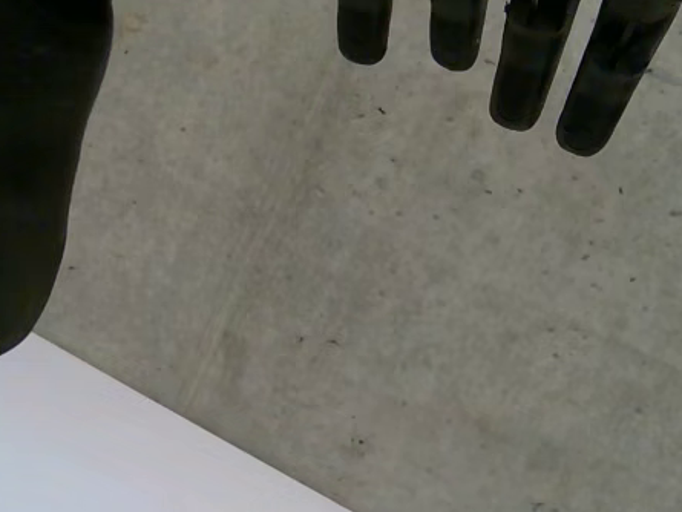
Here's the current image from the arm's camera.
1. Does pixel (x=399, y=371) sit beyond the 15 in mark from the camera? (Y/N)
Y.
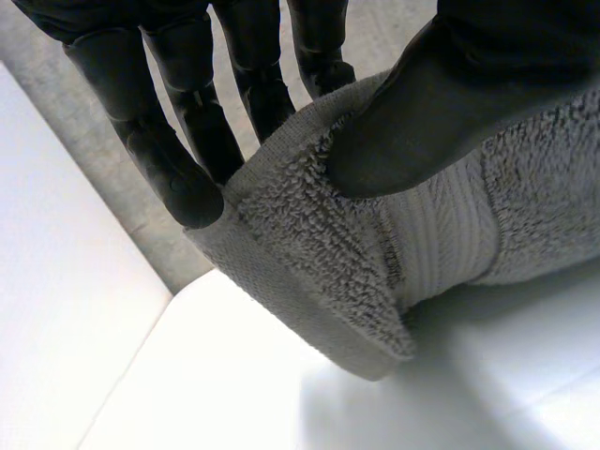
2. Does pixel (x=388, y=49) sit beyond the 11 in mark from the camera? (Y/N)
Y.
